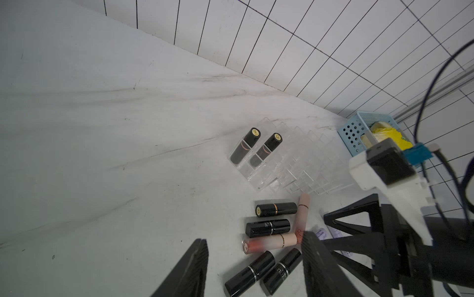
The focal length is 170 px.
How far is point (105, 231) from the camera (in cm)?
18.5
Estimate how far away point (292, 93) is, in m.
0.559
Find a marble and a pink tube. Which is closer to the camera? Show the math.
Marble: pixel (126, 119), depth ≈ 25.4 cm
Pink tube: pixel (303, 205), depth ≈ 31.6 cm
Compare the depths: 25.4 < 31.6
Closer: marble
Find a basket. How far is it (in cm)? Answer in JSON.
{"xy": [358, 125], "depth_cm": 49.5}
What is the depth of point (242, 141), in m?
0.264
